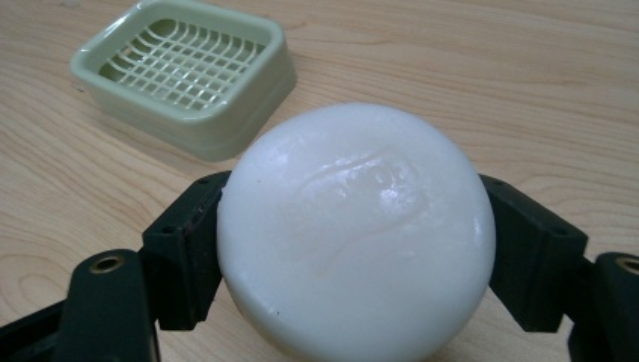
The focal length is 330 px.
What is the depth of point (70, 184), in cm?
19.0
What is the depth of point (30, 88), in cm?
24.2
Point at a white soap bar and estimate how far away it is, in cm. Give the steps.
Pixel: (356, 223)
Edges: (217, 233), (493, 233)
Apparent size = 493 - 217 = 276 px
Physical size ≈ 6.3 cm
Depth = focal length × physical size / apparent size = 330 × 6.3 / 276 = 7.5 cm
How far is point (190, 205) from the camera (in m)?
0.08
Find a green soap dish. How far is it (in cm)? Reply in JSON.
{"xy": [184, 70], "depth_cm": 20.6}
